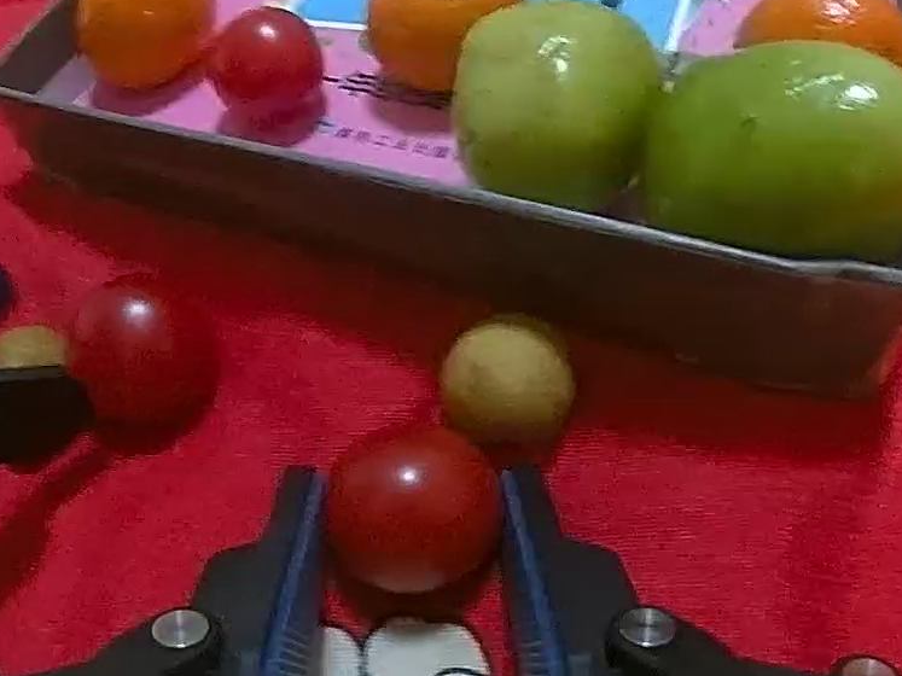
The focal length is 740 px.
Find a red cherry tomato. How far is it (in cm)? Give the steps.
Pixel: (414, 499)
Endpoints: (401, 432), (424, 591)
Size in pixels = √((424 - 401)² + (591 - 432)²) = 161 px
Physical size ≈ 2.4 cm
Depth = focal length × physical size / size in pixels = 740 × 2.4 / 161 = 11.0 cm
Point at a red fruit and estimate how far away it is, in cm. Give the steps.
Pixel: (267, 58)
Endpoints: (215, 89), (316, 38)
Size in pixels = √((316 - 215)² + (89 - 38)²) = 113 px
Physical size ≈ 2.7 cm
Depth = focal length × physical size / size in pixels = 740 × 2.7 / 113 = 17.7 cm
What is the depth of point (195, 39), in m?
0.189
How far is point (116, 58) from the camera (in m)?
0.184
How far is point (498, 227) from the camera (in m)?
0.119
